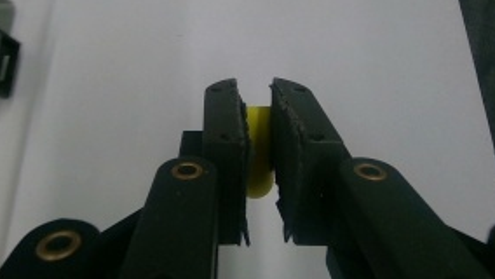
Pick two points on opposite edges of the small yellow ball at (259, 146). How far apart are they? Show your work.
Real size ≈ 2.3 cm
Edge pixels: (259, 107), (259, 197)
Size in the image = 197 − 107 = 90 px
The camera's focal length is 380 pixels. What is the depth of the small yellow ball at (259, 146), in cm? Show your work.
Distance = focal length × real size ÷ size in the image = 380 × 2.3 ÷ 90 = 9.7 cm
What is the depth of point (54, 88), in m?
0.174
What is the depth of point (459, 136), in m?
0.153
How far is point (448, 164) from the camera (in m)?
0.150
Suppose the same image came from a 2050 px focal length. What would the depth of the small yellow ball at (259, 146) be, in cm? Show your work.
Distance = focal length × real size ÷ size in the image = 2050 × 2.3 ÷ 90 = 52.4 cm
